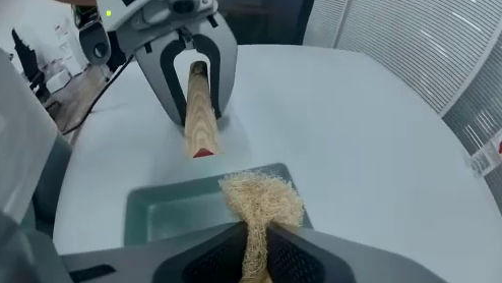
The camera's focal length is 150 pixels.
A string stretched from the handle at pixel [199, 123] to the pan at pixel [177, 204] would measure 4 in.
